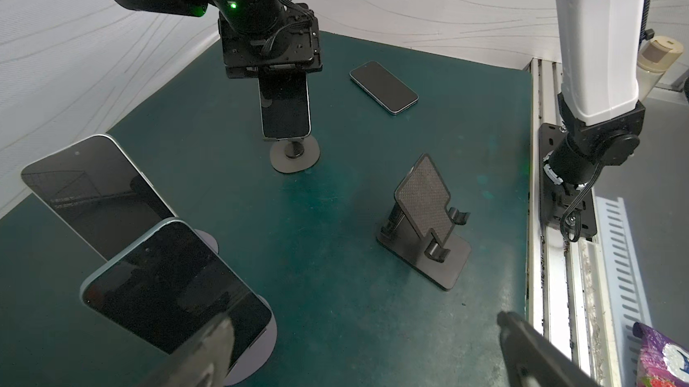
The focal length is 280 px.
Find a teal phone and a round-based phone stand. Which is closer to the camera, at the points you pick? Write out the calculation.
Teal phone: at (166, 284), depth ~ 20.4 cm
Round-based phone stand: at (295, 155), depth ~ 45.7 cm
Comparison: 20.4 < 45.7
Closer to the camera: teal phone
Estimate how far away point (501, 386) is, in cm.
28.7
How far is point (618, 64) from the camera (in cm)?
26.7
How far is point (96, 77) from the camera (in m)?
0.471
